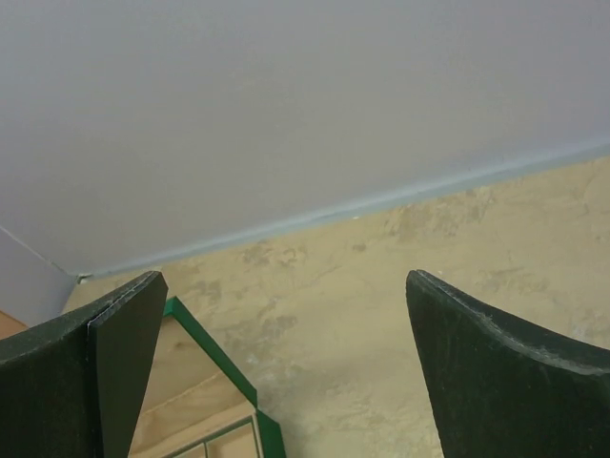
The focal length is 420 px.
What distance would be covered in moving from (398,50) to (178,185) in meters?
0.430

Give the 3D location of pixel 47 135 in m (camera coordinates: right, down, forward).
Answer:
(-0.437, -0.157, 0.680)

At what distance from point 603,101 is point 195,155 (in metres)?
0.599

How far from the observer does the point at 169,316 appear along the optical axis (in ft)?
1.418

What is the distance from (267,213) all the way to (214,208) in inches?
3.91

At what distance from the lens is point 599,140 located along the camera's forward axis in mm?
611

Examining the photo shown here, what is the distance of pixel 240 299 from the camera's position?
0.698 m

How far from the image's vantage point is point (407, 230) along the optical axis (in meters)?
0.647

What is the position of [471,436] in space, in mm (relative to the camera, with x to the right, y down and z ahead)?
(40, 49, 99)

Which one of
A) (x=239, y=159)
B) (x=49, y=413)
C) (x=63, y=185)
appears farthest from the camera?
(x=63, y=185)

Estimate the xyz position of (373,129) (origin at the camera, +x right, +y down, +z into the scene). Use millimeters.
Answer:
(101, -149, 627)

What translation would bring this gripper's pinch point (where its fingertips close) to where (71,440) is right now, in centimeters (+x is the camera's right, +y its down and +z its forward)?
(-4.1, 2.6, -6.6)

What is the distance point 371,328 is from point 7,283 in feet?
2.543

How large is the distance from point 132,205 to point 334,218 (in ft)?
1.273

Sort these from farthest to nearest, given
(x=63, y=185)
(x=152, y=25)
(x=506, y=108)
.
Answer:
(x=63, y=185), (x=506, y=108), (x=152, y=25)

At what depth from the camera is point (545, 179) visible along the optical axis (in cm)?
60.1

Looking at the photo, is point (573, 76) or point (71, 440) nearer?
point (71, 440)

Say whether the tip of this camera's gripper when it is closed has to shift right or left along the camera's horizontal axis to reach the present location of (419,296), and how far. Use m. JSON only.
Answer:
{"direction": "right", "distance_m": 0.045}

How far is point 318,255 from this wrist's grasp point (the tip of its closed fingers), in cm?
54.3

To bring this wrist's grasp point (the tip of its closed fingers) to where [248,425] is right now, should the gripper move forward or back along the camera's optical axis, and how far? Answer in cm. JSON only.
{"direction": "forward", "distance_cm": 33.3}

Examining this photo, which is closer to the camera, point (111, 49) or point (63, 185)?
point (111, 49)

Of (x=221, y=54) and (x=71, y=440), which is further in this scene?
(x=221, y=54)

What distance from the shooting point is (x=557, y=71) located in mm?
546

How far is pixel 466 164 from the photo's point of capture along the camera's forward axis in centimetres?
65.9

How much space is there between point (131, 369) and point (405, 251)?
1.787 ft

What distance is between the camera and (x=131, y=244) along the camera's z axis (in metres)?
0.875

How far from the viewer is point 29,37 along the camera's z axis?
558mm
